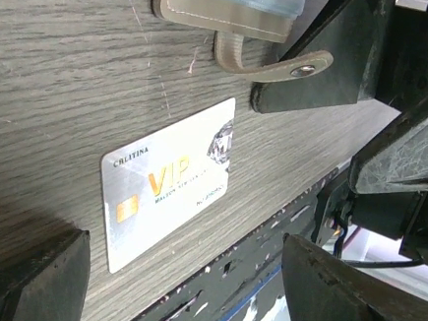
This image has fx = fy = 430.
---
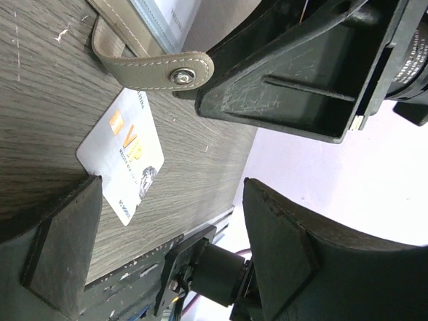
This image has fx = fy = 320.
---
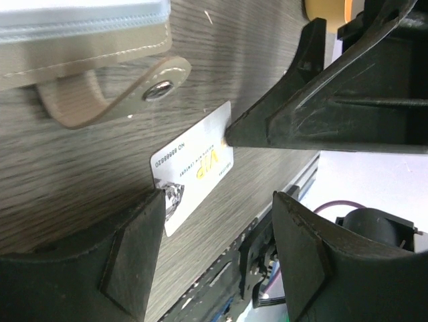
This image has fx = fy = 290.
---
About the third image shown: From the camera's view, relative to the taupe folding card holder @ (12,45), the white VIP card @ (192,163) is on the right.
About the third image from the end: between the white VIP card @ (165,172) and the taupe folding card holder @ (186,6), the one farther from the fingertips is the taupe folding card holder.
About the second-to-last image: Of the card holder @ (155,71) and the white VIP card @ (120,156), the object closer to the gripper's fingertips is the white VIP card.
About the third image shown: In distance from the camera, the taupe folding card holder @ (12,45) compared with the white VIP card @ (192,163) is closer.
